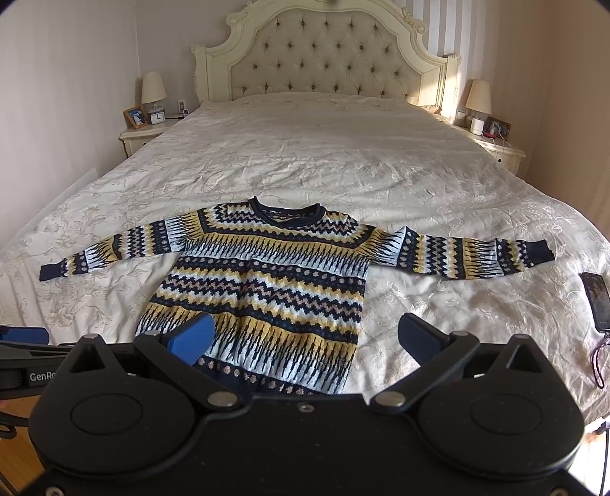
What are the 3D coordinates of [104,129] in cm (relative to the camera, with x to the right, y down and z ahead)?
(-135.8, -79.0, 141.9)

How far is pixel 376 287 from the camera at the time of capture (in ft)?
1.642

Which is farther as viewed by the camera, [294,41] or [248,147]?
[294,41]

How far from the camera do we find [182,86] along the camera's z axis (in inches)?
66.31

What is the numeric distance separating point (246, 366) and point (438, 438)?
1.209 ft

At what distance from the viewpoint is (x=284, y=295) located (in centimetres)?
47.2

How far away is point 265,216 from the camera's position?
2.175 ft

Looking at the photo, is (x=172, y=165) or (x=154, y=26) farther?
(x=154, y=26)

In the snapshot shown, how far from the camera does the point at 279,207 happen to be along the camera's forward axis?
719mm

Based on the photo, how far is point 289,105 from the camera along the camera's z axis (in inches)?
57.34

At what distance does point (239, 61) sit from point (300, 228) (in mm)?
1544

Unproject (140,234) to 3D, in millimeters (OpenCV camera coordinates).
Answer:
(-394, -33, 585)

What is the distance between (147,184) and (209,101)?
1.174 metres

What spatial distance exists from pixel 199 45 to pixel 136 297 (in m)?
1.799

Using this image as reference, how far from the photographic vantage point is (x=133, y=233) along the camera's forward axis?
58.5 cm

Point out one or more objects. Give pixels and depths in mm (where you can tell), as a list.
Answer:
- dark flat phone (596,301)
- cream floral-embossed quilted bed (324,153): 1028 mm

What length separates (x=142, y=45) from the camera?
4.794 feet

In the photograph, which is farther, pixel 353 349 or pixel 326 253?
pixel 326 253
